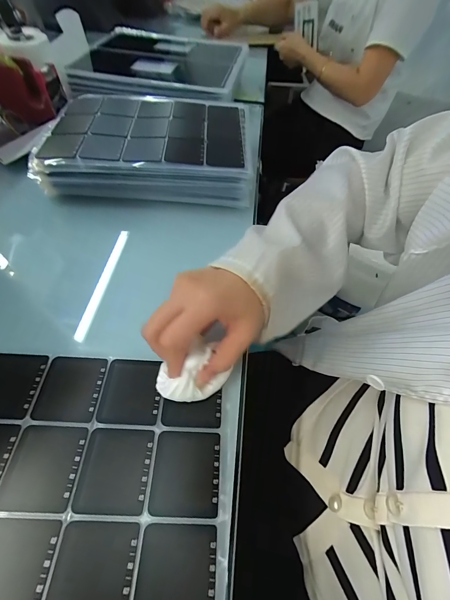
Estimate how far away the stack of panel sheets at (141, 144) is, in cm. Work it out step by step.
Opposite edges: (31, 153), (253, 169)
True size: about 32.9 cm
Apparent size = sqrt((253 - 31)^2 + (169 - 153)^2) = 223 px
Focal length: about 290 px
Depth = focal length * true size / apparent size = 290 * 32.9 / 223 = 42.8 cm
